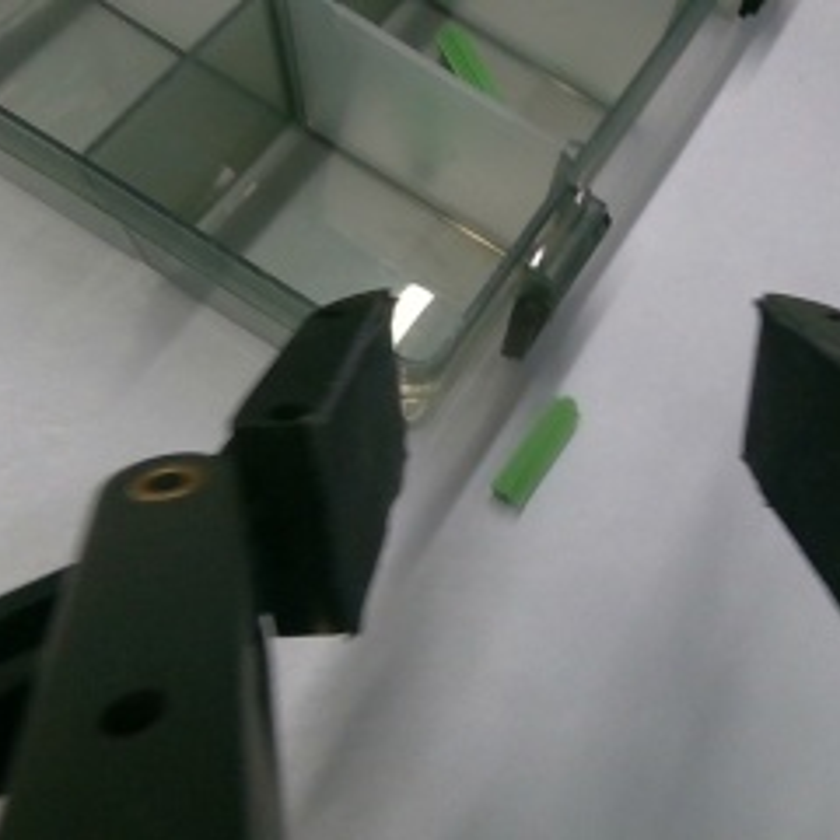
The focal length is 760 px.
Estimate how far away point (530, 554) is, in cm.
15.1
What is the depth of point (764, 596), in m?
0.157
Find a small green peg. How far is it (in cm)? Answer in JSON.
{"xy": [537, 453], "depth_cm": 15.3}
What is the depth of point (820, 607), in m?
0.158
